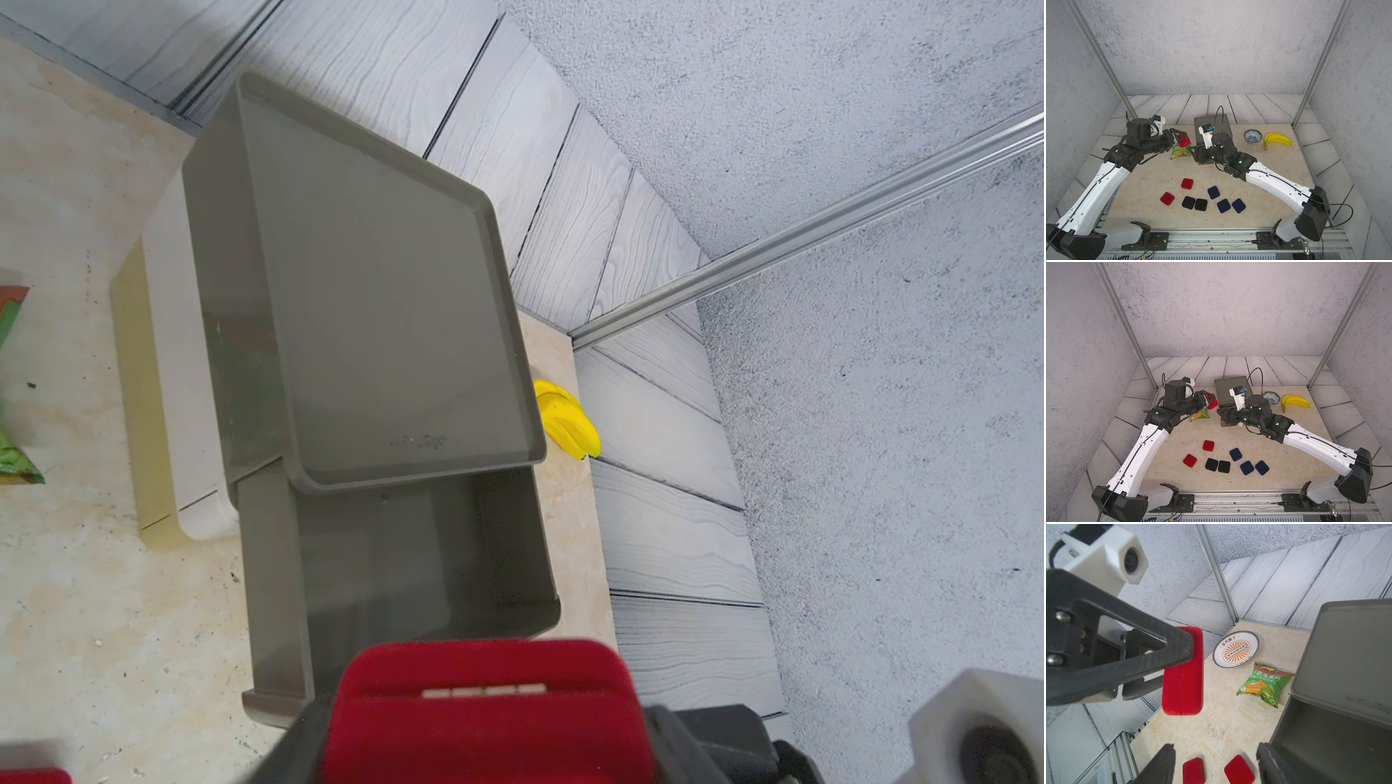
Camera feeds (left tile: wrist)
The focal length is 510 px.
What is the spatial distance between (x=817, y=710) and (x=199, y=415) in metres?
0.801

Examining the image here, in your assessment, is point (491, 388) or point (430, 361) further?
point (491, 388)

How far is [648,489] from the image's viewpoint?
2.764 feet

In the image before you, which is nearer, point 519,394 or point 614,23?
point 519,394

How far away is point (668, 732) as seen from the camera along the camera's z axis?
0.081 m

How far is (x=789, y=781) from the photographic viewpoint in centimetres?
16.4

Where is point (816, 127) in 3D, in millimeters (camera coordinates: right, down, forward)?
(335, -284, 650)

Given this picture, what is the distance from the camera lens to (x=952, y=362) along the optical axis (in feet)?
2.204

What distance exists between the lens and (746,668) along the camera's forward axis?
0.739 meters

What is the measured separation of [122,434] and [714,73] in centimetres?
62.4

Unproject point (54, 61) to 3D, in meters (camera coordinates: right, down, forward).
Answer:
(-0.360, -0.237, 0.372)

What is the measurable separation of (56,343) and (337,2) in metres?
0.323

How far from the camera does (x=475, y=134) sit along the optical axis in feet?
1.830

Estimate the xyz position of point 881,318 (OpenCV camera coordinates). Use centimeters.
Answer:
(46.6, -8.7, 72.8)

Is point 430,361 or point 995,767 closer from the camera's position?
point 995,767

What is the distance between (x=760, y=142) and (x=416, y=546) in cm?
60.6

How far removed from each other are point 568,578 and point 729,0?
2.102ft

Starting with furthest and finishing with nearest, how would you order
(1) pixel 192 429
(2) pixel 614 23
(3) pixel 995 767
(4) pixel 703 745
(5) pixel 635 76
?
1. (5) pixel 635 76
2. (2) pixel 614 23
3. (1) pixel 192 429
4. (4) pixel 703 745
5. (3) pixel 995 767

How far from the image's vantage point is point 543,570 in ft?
1.167

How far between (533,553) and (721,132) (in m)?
0.520

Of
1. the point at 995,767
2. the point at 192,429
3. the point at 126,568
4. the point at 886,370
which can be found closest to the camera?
the point at 995,767

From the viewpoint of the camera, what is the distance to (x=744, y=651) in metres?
0.745

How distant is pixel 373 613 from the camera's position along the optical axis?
28.6 cm
